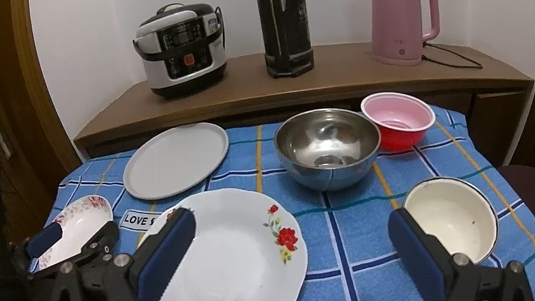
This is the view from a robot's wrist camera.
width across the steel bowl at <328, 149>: 121mm
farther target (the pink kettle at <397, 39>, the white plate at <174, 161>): The pink kettle
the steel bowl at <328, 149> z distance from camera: 316mm
